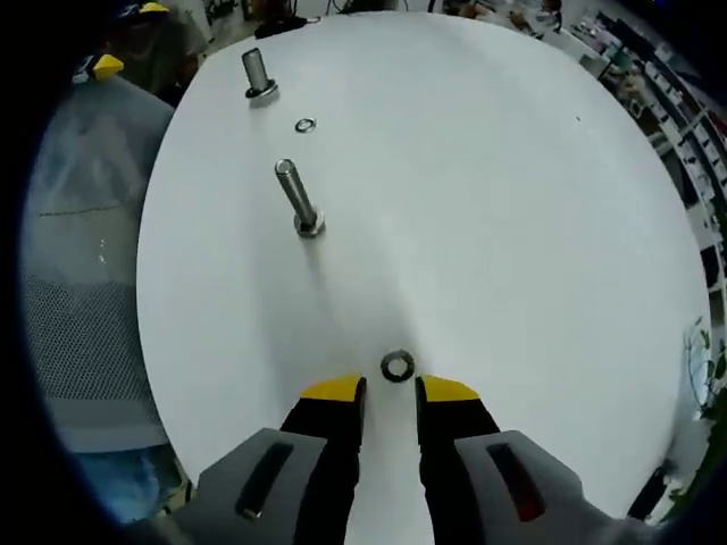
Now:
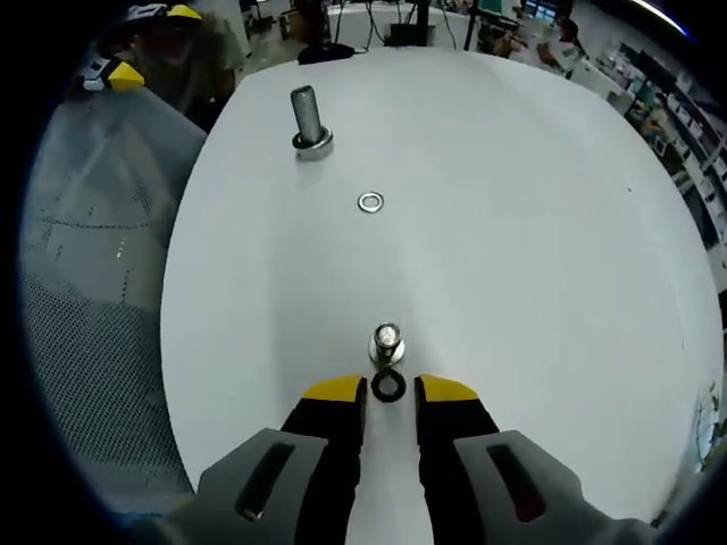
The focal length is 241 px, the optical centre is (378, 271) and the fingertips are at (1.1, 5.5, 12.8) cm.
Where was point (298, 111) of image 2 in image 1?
[248, 70]
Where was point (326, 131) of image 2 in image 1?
[273, 82]
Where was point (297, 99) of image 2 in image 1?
[247, 60]
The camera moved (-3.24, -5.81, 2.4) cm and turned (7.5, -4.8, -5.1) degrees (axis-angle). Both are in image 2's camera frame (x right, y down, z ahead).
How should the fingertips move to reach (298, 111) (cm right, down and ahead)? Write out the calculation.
Same point in image 1: (248, 70)
Lens distortion: too large to triangulate
Depth ~ 15.5 cm
Right of the camera ~ -6.5 cm
Down from the camera ~ -12.9 cm
Offset = (right, down, depth) - fingertips = (-6.5, -12.9, 15.5) - (1.1, 5.5, 12.8) = (-7.6, -18.4, 2.7) cm
Between the fingers? no
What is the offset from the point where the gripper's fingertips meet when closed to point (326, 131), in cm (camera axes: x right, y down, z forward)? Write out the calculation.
Same point in image 1: (273, 82)
Lens distortion: too large to triangulate
Depth ~ 18.9 cm
Right of the camera ~ -4.8 cm
Down from the camera ~ -12.8 cm
Offset = (right, down, depth) - fingertips = (-4.8, -12.8, 18.9) - (1.1, 5.5, 12.8) = (-5.9, -18.3, 6.1) cm
Between the fingers? no
